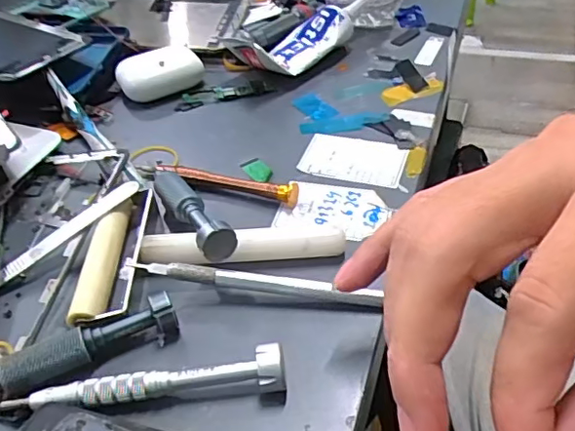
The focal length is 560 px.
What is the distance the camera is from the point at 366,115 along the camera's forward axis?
1.193ft

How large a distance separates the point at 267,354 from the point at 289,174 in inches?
5.30

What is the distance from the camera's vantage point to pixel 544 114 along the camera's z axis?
1.58 metres

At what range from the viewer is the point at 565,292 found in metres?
0.14

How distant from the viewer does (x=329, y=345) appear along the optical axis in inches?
9.53

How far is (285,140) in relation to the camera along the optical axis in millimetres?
360

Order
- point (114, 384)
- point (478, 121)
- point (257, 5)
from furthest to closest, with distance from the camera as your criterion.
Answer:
point (478, 121) → point (257, 5) → point (114, 384)

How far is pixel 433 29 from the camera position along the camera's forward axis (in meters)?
0.45

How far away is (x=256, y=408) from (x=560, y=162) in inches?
5.62

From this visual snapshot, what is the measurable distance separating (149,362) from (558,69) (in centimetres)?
183.7

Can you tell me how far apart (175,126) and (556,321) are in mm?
287

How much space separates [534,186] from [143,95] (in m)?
0.30

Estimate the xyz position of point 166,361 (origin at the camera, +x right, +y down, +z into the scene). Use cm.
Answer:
(-5.2, 6.2, 24.2)

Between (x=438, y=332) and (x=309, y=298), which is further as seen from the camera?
(x=309, y=298)

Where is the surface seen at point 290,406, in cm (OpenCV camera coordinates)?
(0.1, 7.5, 22.2)

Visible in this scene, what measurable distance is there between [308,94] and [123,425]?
0.26 m

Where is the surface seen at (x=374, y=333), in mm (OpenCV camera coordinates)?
(38, 51, 244)

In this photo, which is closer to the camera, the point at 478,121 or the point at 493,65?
the point at 478,121

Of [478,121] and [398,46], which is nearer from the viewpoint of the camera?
[398,46]

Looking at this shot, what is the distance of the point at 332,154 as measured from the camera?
338 millimetres

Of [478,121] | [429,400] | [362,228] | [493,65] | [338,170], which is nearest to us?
[429,400]

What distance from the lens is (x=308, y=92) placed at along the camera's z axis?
392 millimetres

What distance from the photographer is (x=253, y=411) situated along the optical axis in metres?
0.22
